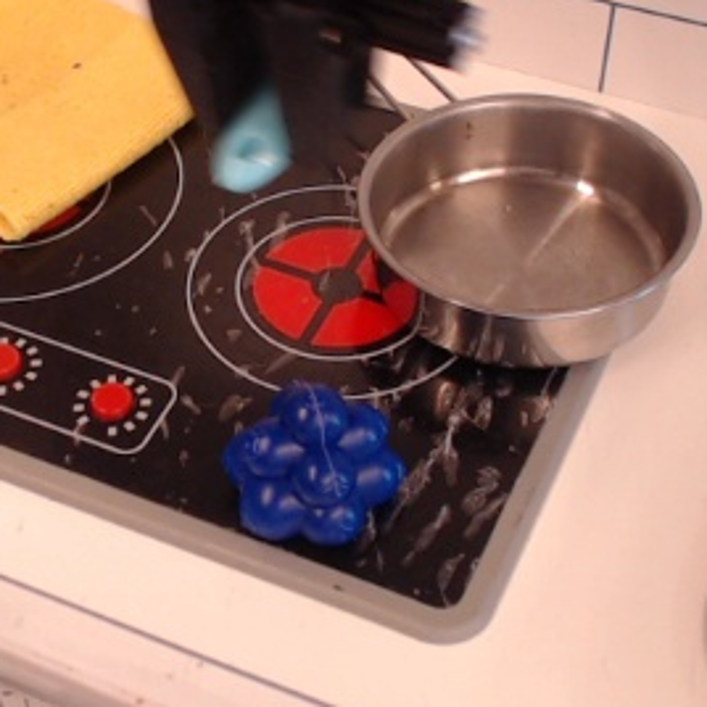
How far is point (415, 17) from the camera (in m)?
0.335
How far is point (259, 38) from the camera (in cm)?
38.9
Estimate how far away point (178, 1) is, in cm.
35.4
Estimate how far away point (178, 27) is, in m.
0.361
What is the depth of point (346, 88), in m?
0.376
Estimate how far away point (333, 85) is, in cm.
35.0
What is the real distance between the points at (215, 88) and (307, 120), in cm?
2.9
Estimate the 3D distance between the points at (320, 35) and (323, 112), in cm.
2.4
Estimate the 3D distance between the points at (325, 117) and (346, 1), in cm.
3.0
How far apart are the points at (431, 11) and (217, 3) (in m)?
0.058
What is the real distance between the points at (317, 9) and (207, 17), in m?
0.038
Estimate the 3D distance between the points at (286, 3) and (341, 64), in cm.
1.8
